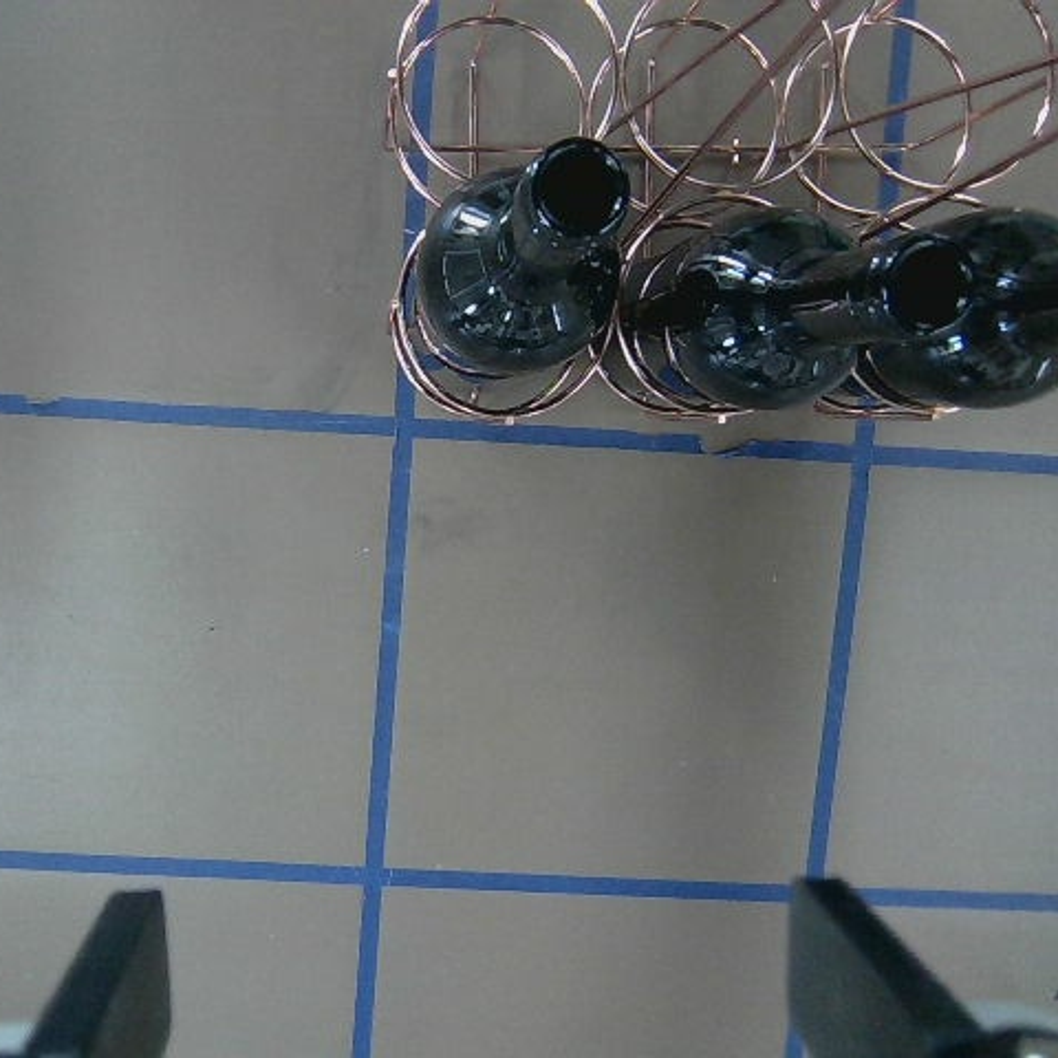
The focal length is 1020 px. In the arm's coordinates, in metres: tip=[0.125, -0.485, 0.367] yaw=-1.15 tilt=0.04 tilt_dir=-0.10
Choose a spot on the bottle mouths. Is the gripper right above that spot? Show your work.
Bottle mouths: at (576, 190)
Where the gripper would land: (407, 600)
Error right in the picture ≈ 0.040 m
Error up in the picture ≈ 0.140 m
Picture right, in the arm's axes = (cos(yaw), sin(yaw)) = (cos(-1.15), sin(-1.15)) = (0.408, -0.913)
Picture up, in the arm's axes = (-sin(yaw), cos(yaw)) = (0.913, 0.408)
Move = error right * picture right + error up * picture up = 0.040 * (0.408, -0.913) + 0.140 * (0.913, 0.408) = (0.144, 0.021) m
New position = tip + move = (0.125, -0.485) + (0.144, 0.021) = (0.269, -0.464) m
Distance to move = sqrt(0.144^2 + 0.021^2) = 0.146 m
Lined up (within 0.02 m)? 0.146 >= 0.02, so no
